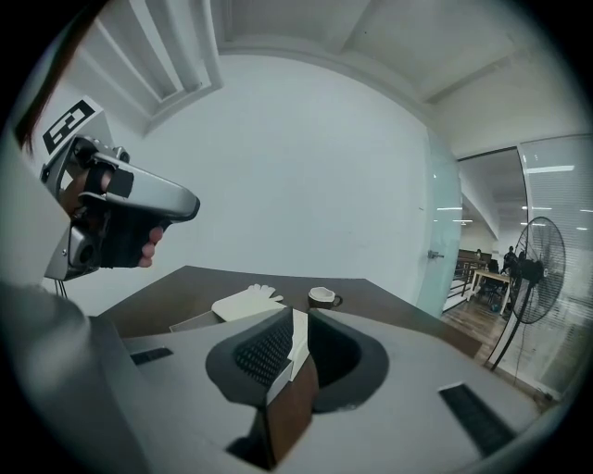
Let me check the distance from the surface at (202, 260) to the surface at (408, 274). Roughly is fine. -> Approximately 174 cm
Is the surface at (412, 214) farther from the camera than the surface at (202, 260), or is it the other way around? -> The surface at (412, 214)
The surface at (253, 223) and the surface at (408, 274): which of them is farther from the lens? -> The surface at (408, 274)
